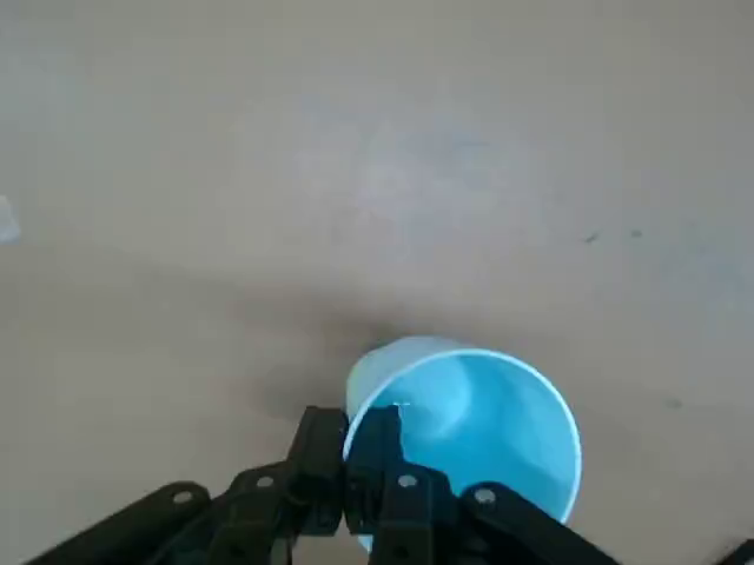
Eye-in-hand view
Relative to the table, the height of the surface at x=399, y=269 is 0 cm.
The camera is 34 cm above the table.
